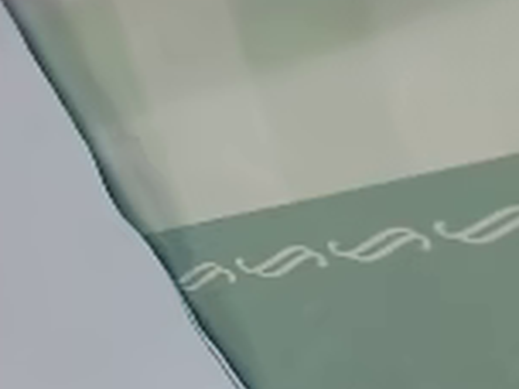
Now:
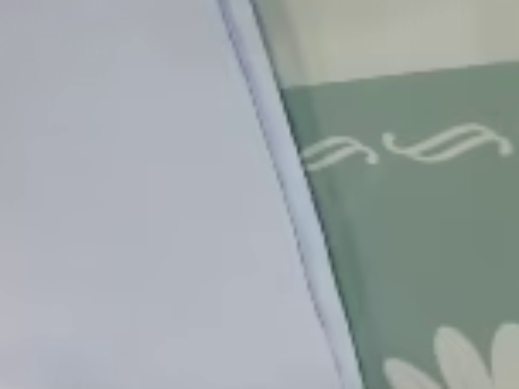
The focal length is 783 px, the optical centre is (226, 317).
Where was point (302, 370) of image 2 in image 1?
out of view
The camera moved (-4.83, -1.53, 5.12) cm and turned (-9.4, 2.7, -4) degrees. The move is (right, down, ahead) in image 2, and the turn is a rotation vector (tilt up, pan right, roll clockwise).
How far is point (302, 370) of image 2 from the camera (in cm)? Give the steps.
Match in image 1: out of view, so can't triangulate
Depth by eye ≈ 27.0 cm
